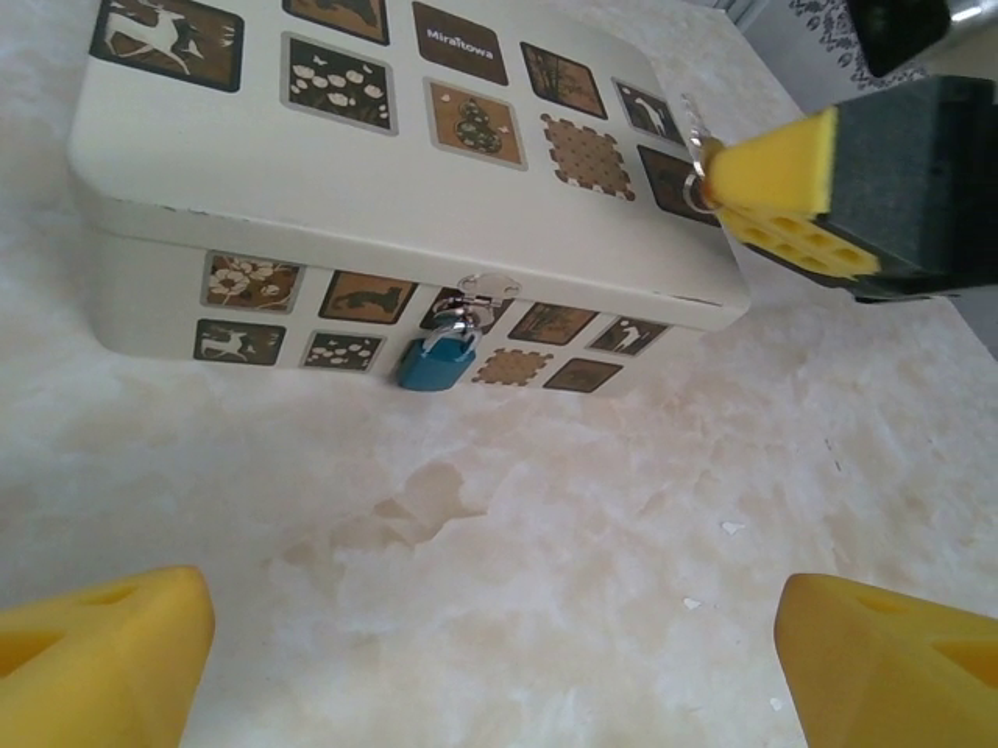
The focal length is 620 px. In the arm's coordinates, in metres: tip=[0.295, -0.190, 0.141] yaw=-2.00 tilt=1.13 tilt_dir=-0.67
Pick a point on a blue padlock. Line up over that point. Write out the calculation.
Blue padlock: pixel (434, 363)
Spot straight below the gripper: (302, 701)
Error right in the image ≈ 0.022 m
Error up in the image ≈ 0.115 m
Image right, in the arm's axes = (cos(yaw), sin(yaw)) = (cos(-2.00), sin(-2.00)) = (-0.416, -0.909)
Image up, in the arm's axes = (-sin(yaw), cos(yaw)) = (0.909, -0.416)
Move = error right × image right + error up × image up = 0.022 × (-0.416, -0.909) + 0.115 × (0.909, -0.416) = (0.095, -0.068) m
Goal = tip + move = (0.295, -0.190) + (0.095, -0.068) = (0.390, -0.258) m
Length of the move = √(0.095² + (-0.068)²) = 0.117 m
Lined up already (within 0.02 m)? 0.117 ≥ 0.02, so no
